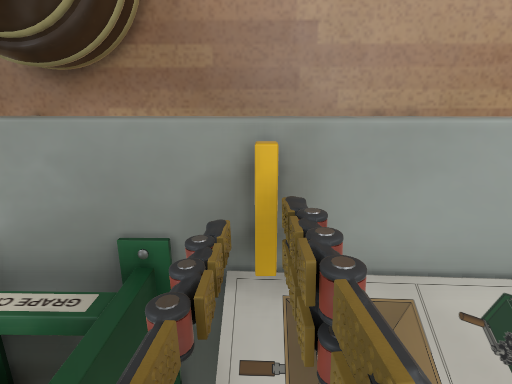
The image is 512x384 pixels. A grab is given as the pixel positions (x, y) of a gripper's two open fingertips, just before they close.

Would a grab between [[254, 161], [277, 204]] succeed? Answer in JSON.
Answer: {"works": false, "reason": "too_narrow"}

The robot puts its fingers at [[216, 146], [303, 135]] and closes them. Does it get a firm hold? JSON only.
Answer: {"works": false, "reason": "off_balance"}

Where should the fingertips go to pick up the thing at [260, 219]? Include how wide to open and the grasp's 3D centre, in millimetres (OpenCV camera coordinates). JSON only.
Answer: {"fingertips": [[241, 201], [289, 202]], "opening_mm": 38, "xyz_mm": [8, 8, 247]}

